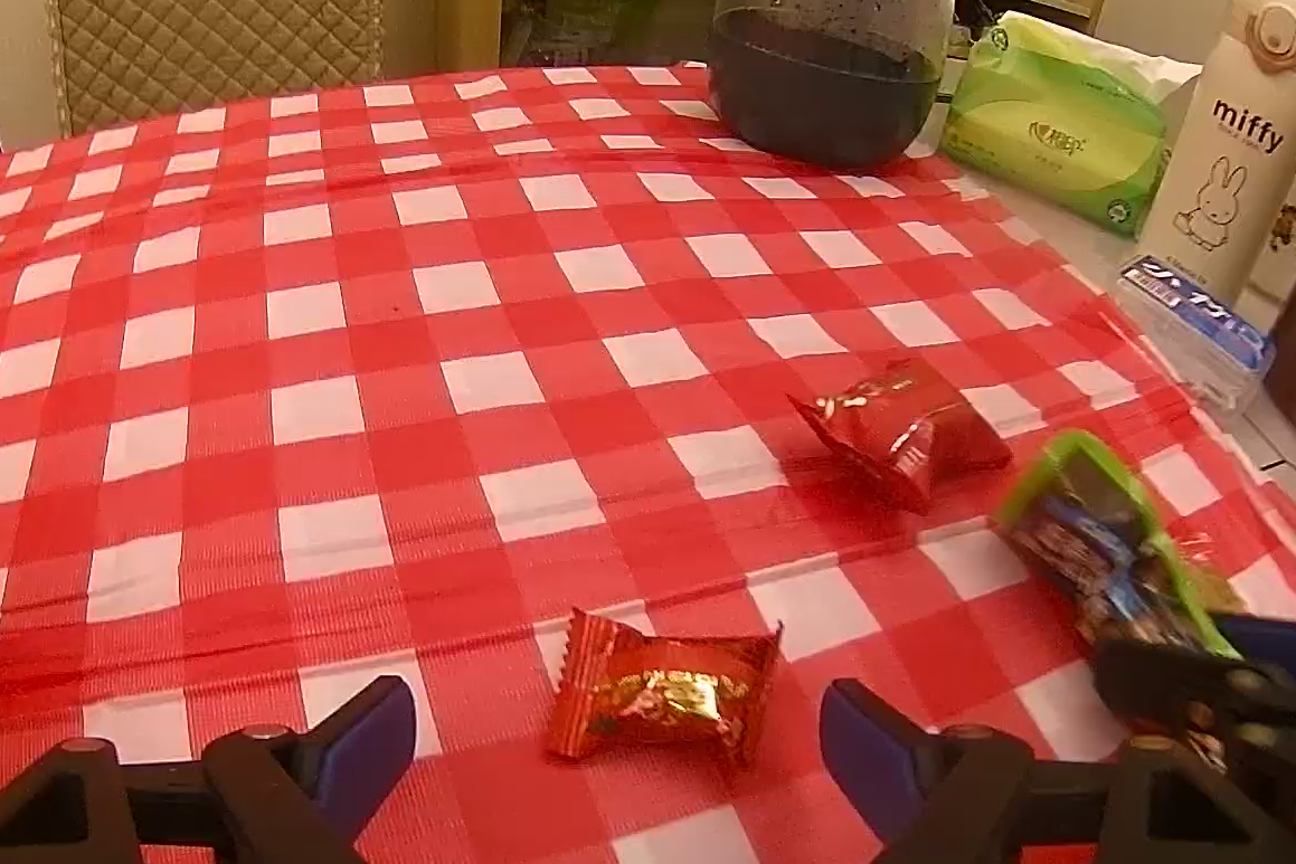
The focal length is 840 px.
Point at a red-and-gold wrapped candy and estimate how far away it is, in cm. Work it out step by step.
Position in the image: (662, 699)
Endpoints: (558, 684), (767, 699)
Size in the image = √((767 − 558)² + (699 − 684)²) = 210 px
True size ≈ 4.5 cm
Distance from the camera = focal length × true size / size in the image = 840 × 4.5 / 210 = 18.0 cm
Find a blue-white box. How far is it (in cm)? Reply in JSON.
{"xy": [1195, 324], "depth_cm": 29.0}
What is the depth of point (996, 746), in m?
0.092
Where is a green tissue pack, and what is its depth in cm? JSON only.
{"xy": [1056, 115], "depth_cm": 40.7}
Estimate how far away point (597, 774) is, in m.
0.168
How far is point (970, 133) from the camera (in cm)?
43.4
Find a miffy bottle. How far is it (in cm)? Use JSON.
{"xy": [1241, 127], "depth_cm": 28.8}
